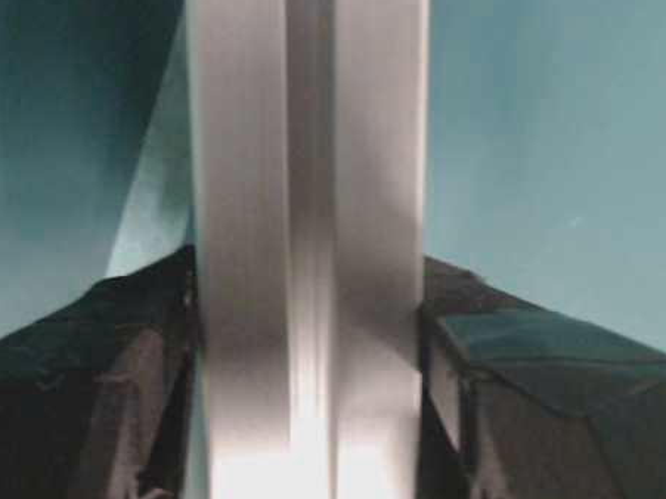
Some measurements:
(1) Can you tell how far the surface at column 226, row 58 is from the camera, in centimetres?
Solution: 11.5 centimetres
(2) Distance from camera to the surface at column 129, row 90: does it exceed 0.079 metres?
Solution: Yes
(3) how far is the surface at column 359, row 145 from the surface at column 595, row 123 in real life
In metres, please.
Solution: 0.069 metres
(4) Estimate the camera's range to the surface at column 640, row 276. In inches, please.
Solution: 7.1 inches
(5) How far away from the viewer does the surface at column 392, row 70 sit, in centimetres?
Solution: 11.7 centimetres
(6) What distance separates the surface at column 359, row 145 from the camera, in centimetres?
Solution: 11.9 centimetres
